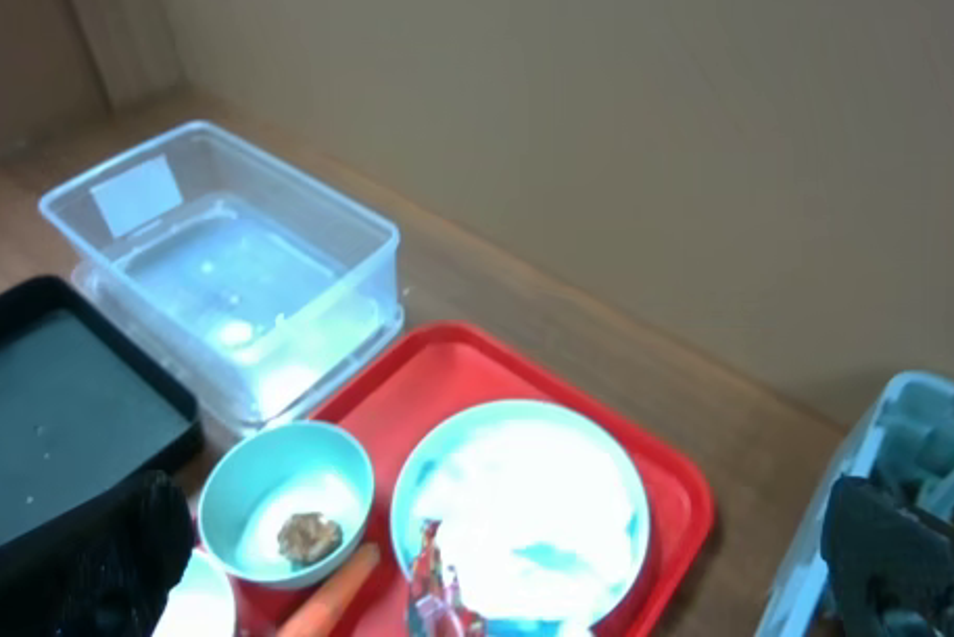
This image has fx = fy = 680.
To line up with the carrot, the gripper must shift left.
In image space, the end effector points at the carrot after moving down.
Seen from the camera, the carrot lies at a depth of 17 inches.
